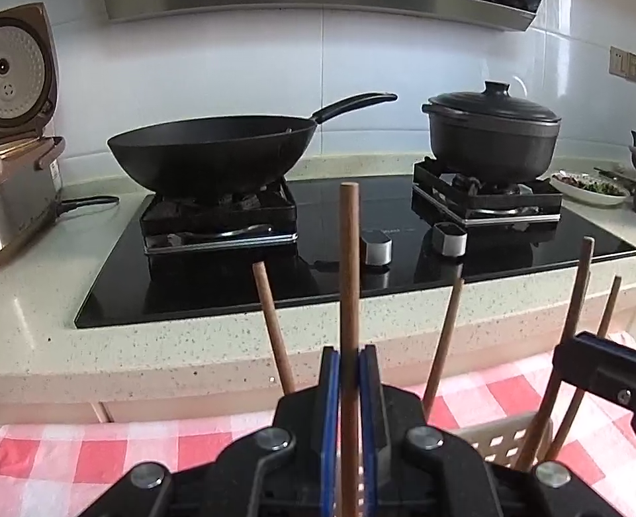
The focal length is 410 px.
What is the depth value of point (615, 257)?
(A) 29.5 centimeters (B) 49.8 centimeters
Answer: (B)
What is the depth value of point (221, 103)?
(A) 668.0 centimeters (B) 79.8 centimeters (C) 329.1 centimeters (D) 162.1 centimeters
Answer: (B)
What is the depth value of point (255, 456)?
(A) 17.9 centimeters (B) 7.5 centimeters (C) 11.6 centimeters
Answer: (B)
What is the depth value of point (245, 486)?
(A) 3.8 centimeters (B) 2.1 centimeters (C) 1.2 centimeters (D) 6.7 centimeters
Answer: (D)
What is the depth value of point (597, 306)?
(A) 19.7 centimeters (B) 42.4 centimeters (C) 91.2 centimeters (D) 196.4 centimeters
Answer: (B)
